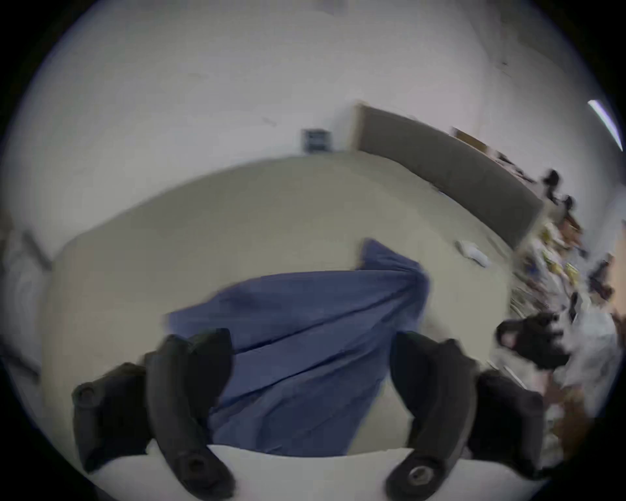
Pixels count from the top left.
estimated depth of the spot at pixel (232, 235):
464 mm.
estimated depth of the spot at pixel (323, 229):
506 mm.
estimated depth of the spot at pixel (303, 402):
221 mm.
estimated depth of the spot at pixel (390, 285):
354 mm.
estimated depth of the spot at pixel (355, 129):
1040 mm.
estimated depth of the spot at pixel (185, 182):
687 mm.
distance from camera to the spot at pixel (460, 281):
420 mm.
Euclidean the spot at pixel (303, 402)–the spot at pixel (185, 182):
924 mm.
